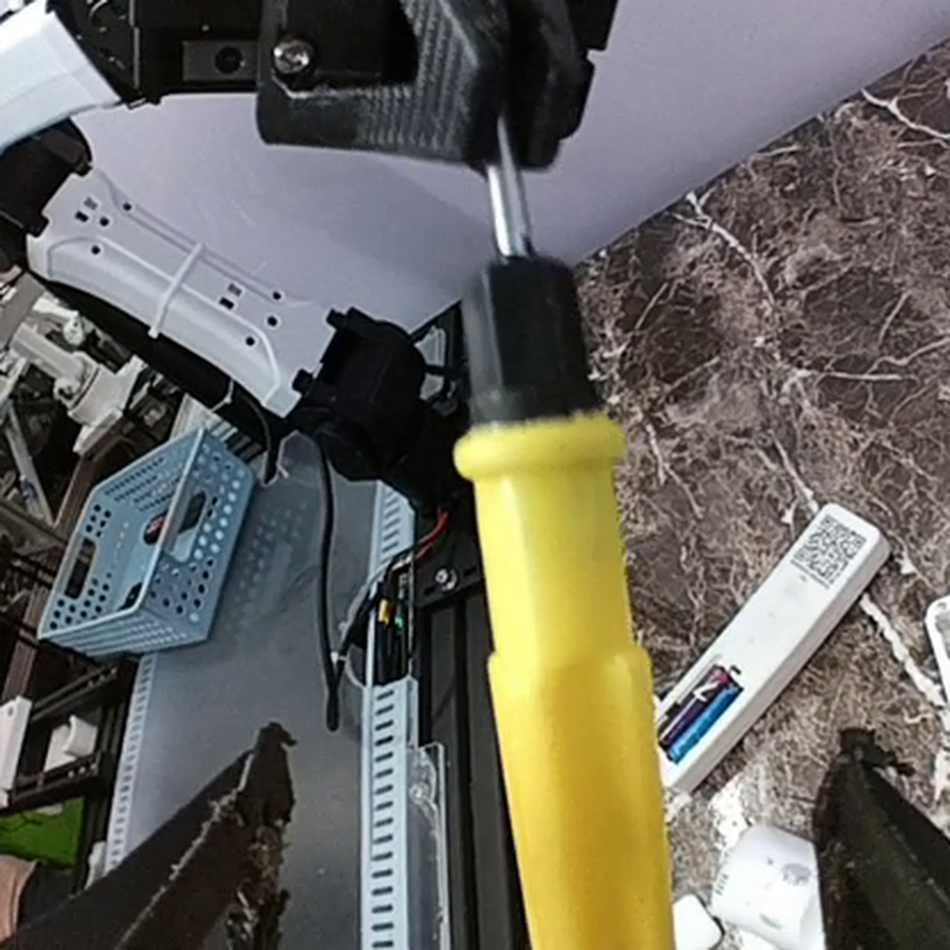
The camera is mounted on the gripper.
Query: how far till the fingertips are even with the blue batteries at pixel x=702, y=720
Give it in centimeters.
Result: Approximately 17.0 cm
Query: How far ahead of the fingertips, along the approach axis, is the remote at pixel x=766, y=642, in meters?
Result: Approximately 0.187 m
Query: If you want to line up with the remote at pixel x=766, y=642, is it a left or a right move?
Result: Right
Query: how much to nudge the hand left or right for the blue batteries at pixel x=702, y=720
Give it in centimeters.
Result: Right by 6.7 cm
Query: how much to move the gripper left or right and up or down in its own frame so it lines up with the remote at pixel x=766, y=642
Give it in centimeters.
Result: Right by 9.5 cm, then down by 14.8 cm
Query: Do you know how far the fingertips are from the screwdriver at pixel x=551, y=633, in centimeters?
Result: Approximately 3.1 cm
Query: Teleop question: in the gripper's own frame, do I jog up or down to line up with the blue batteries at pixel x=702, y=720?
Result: Down
